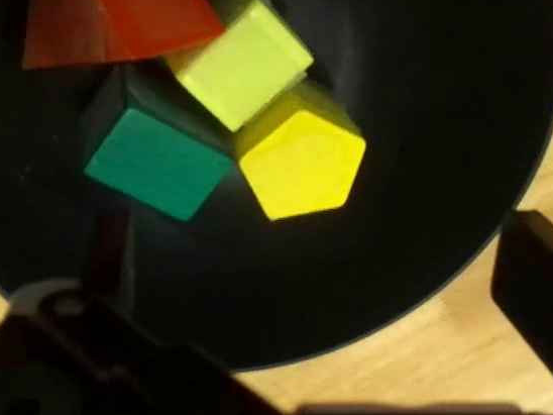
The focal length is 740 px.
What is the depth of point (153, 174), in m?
0.229
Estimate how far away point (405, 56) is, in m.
0.247
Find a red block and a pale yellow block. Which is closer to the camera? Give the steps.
Red block: at (122, 10), depth: about 19.5 cm
Pale yellow block: at (252, 63), depth: about 22.2 cm
Depths: 19.5 < 22.2
Closer to the camera: red block
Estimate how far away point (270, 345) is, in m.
0.248
